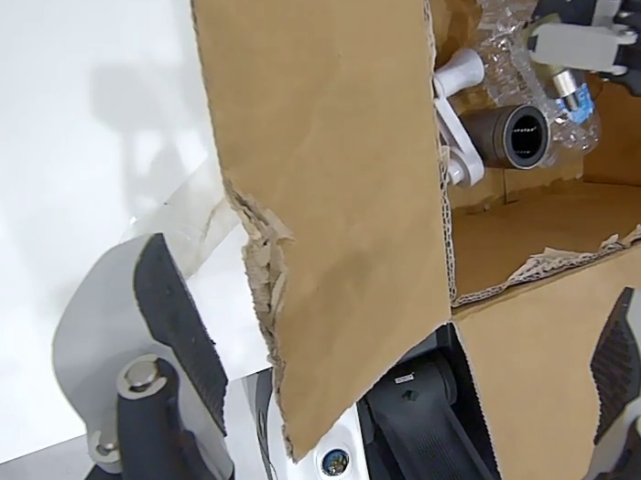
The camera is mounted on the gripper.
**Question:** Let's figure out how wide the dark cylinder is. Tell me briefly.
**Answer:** About 57mm across.

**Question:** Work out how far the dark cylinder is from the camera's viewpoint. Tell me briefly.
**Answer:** Maybe 330mm.

